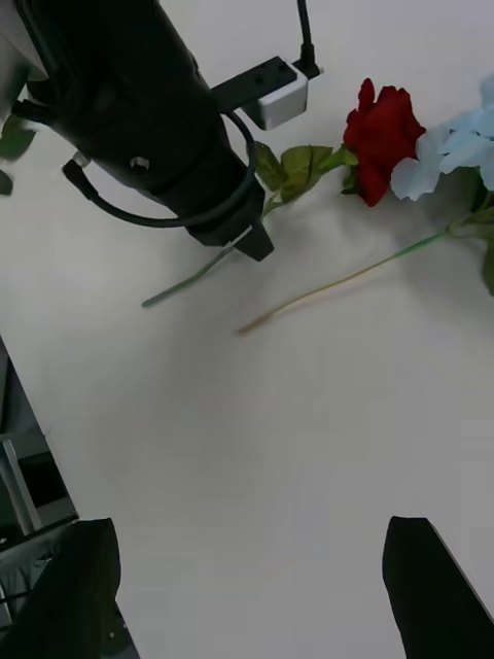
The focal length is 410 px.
Prompt: Depth reading at pixel <336, 195> in m?
Response: 0.390

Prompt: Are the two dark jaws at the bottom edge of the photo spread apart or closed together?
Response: The two dark jaws are spread apart.

Prompt: does pixel <268, 23> sit closer to the lens than pixel <309, 363> does
(Y/N)
Response: N

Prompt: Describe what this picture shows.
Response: A black robotic arm or gripper with cables reaches over a pale surface with a red flower and a light blue flower on it, while two dark jaws show at the bottom edge.

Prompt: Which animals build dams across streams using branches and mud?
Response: Beavers build dams from branches and mud.

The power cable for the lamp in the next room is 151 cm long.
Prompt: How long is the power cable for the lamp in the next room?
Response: 151 cm

Prompt: the depth at the blue flower at <462, 144> in m?
Response: 0.263

Prompt: Please report the distance between the lens and pixel <110, 189>. Measure in m.
Response: 0.481

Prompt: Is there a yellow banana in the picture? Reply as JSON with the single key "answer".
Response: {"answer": "no"}

